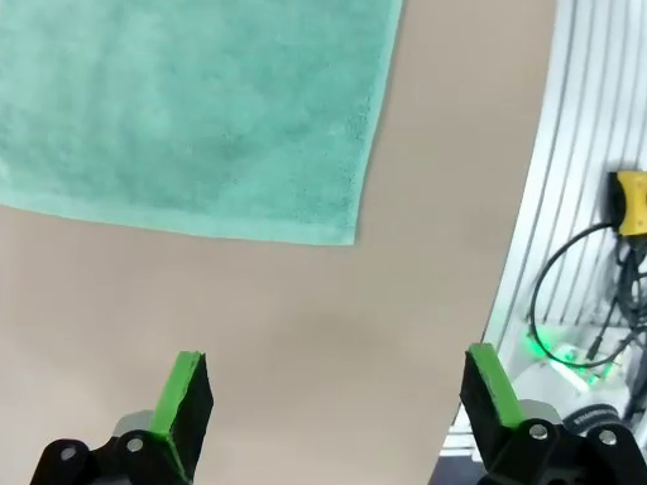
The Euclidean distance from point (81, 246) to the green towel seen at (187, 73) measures 7 inches.
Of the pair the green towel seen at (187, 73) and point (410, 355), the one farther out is point (410, 355).
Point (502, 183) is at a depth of 14 inches.
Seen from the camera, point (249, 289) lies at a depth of 15 inches.
